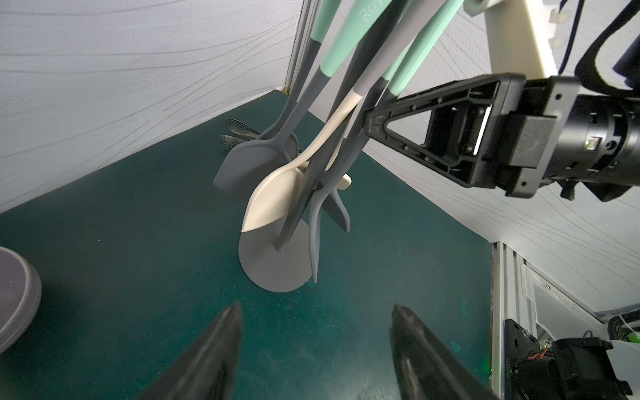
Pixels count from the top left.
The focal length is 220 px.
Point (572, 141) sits 14.4 centimeters from the camera.
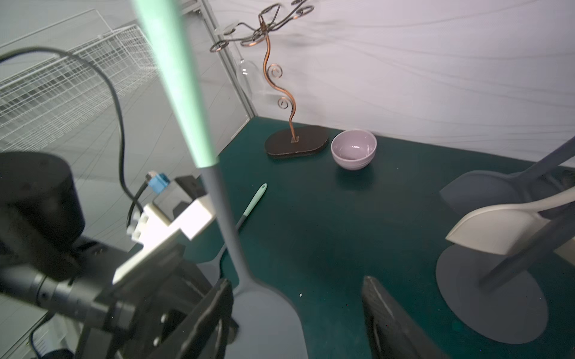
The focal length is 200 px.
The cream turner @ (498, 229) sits 25.7 centimeters from the camera.
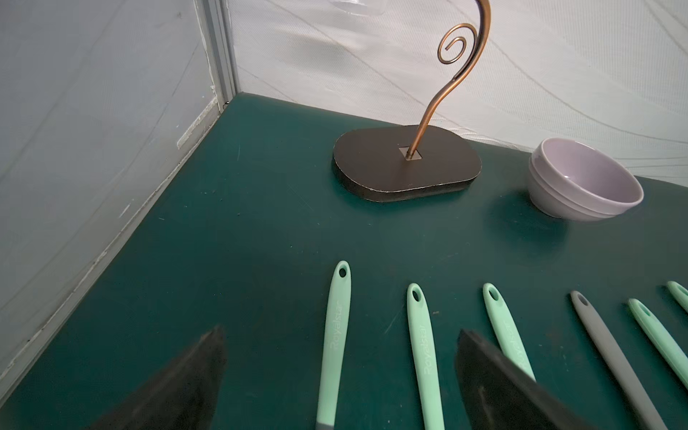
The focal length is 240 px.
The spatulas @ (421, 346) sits 19.6 centimeters from the camera.
